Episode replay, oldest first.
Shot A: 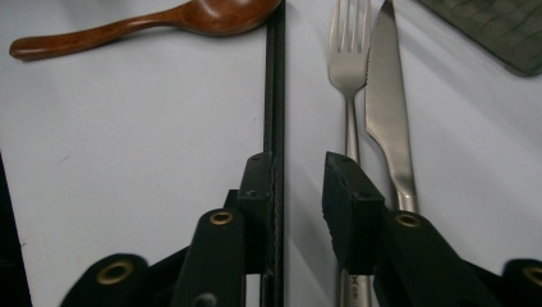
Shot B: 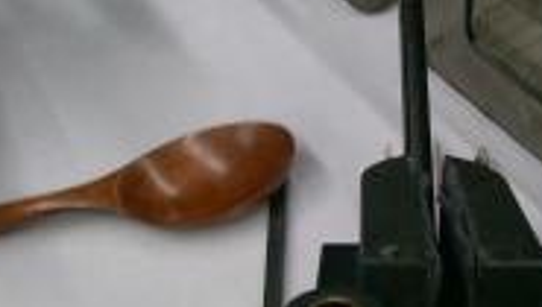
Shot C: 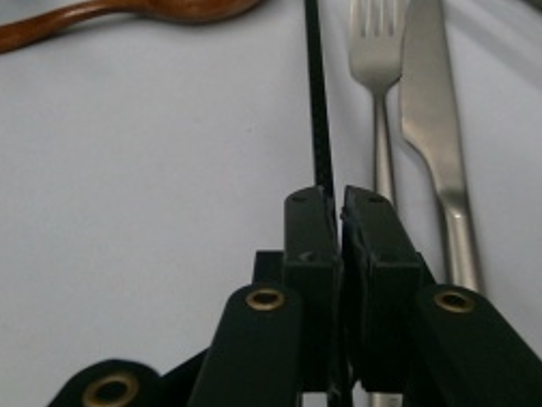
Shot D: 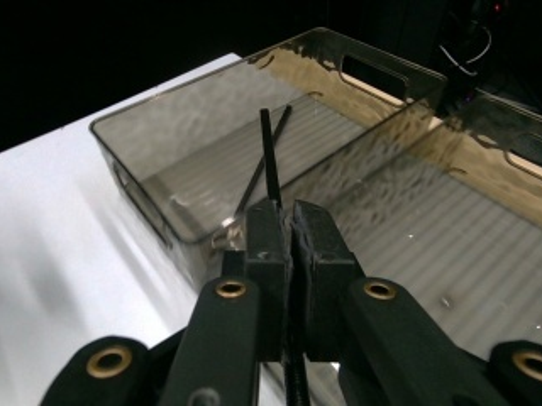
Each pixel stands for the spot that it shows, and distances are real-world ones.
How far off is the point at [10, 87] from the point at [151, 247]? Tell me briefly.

Best guess: 413 millimetres.

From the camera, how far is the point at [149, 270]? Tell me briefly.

281 millimetres.

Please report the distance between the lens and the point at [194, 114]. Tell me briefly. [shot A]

158 millimetres or so.

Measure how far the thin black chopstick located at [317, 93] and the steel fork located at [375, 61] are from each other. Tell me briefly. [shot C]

About 30 millimetres.

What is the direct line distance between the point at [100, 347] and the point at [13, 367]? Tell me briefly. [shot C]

About 29 millimetres apart.

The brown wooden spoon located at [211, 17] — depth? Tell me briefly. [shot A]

Roughly 171 millimetres.

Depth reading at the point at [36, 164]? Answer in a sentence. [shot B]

That's 266 millimetres.

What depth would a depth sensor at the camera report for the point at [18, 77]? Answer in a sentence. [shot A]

I'd estimate 184 millimetres.

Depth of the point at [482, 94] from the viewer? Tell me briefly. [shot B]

Approximately 228 millimetres.

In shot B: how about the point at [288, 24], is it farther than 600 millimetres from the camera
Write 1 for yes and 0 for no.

0

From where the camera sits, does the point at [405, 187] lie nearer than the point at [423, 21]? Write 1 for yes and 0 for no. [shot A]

1

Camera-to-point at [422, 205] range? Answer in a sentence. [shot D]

It's 319 millimetres away.

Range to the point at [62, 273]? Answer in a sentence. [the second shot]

I'd estimate 232 millimetres.

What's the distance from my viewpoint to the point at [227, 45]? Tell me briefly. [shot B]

Estimated at 289 millimetres.

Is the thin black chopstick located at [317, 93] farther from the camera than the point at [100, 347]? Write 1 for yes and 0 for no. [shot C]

1

